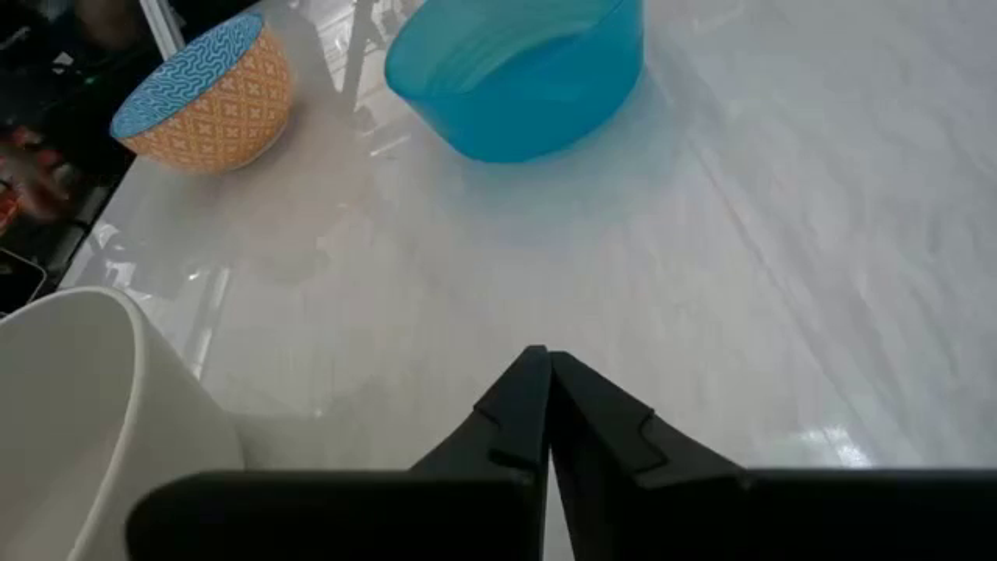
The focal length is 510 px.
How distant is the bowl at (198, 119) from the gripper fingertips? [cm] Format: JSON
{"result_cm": 28.1}

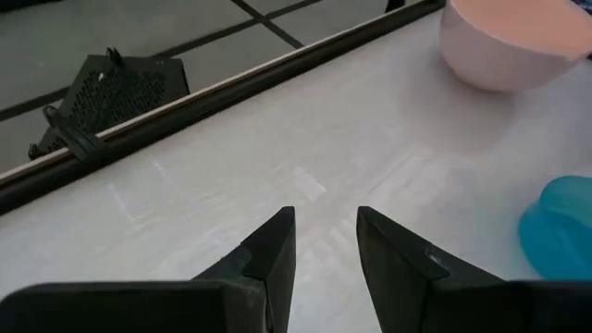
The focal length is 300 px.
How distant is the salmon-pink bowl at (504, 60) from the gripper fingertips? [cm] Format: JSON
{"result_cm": 38.6}

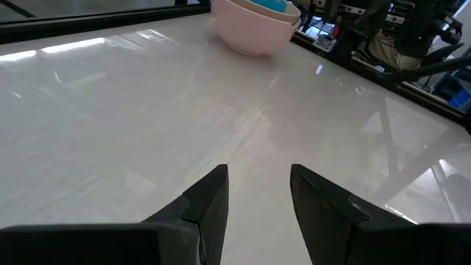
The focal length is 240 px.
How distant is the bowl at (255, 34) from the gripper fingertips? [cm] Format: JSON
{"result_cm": 41.8}

